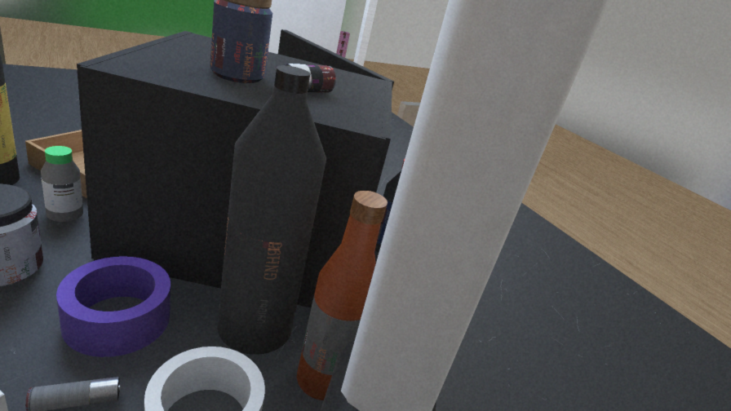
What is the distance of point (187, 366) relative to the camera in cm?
42.7

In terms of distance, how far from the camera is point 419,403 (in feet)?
0.951

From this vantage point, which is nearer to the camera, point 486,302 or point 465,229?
point 465,229

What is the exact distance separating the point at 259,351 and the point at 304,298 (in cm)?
10.0

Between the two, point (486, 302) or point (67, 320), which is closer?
point (67, 320)

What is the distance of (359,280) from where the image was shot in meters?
0.410

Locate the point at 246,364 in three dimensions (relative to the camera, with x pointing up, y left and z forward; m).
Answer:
(-0.154, 0.115, 0.437)

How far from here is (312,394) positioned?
0.474 m

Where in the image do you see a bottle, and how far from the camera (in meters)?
(270, 218), 0.422 meters

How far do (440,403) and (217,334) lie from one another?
0.877ft

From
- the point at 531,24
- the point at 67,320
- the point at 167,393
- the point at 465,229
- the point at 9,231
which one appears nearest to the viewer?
the point at 531,24

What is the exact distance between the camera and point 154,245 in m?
0.562

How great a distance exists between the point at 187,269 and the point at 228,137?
7.70 inches

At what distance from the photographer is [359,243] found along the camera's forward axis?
39.9cm

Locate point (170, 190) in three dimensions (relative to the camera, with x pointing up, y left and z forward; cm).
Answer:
(1.8, 22.6, 52.3)

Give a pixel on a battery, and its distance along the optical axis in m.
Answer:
[73,394], 0.402 m

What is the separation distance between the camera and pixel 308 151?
411mm

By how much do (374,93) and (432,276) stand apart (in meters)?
0.443

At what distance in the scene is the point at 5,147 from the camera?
647 millimetres
